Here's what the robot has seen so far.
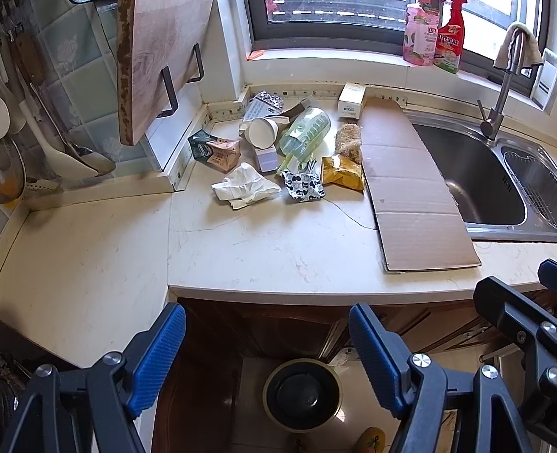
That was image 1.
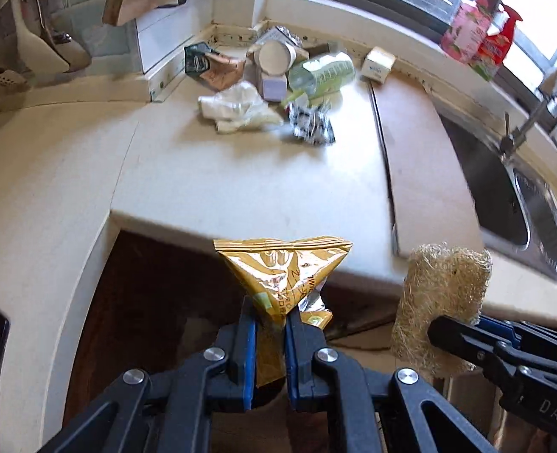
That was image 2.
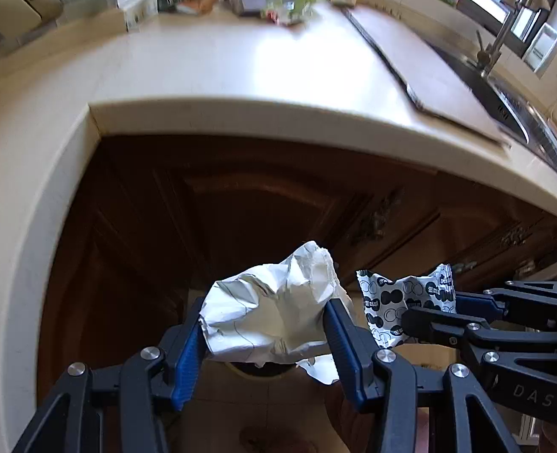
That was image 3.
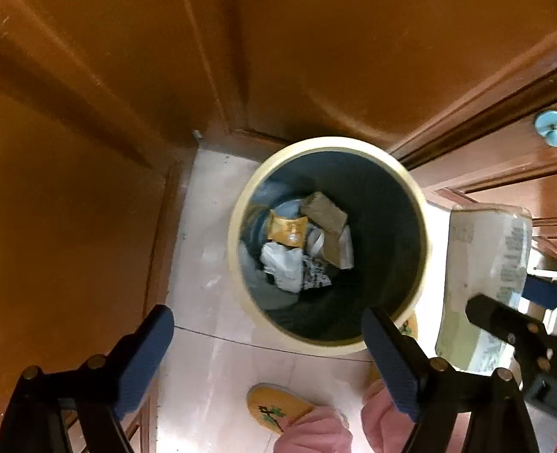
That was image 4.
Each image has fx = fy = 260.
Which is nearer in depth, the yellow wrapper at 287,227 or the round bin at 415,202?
round bin
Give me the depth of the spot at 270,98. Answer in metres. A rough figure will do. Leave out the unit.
0.26
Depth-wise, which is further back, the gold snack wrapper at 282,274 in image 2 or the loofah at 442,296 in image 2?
loofah
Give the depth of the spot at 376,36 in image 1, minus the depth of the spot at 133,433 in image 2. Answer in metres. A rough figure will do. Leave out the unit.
0.57
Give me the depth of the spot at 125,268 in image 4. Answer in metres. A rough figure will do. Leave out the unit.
0.27
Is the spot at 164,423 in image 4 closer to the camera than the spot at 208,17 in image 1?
no
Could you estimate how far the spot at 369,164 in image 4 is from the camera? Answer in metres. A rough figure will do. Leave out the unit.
0.29
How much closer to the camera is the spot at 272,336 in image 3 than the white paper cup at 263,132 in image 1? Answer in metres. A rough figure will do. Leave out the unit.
0.33
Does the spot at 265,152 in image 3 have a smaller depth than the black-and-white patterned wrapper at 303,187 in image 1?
yes
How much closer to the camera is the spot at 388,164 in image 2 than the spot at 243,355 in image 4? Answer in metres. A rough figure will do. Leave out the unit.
0.16
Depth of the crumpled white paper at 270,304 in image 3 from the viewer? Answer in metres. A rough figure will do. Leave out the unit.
0.11
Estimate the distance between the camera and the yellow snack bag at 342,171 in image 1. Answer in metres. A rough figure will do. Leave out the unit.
0.41
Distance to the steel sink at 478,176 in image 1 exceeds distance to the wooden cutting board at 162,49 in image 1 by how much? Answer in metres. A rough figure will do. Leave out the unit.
0.32
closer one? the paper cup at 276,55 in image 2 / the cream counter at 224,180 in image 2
cream counter
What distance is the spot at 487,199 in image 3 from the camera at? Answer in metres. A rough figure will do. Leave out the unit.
0.30
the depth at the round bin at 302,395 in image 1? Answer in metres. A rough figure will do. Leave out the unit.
0.83
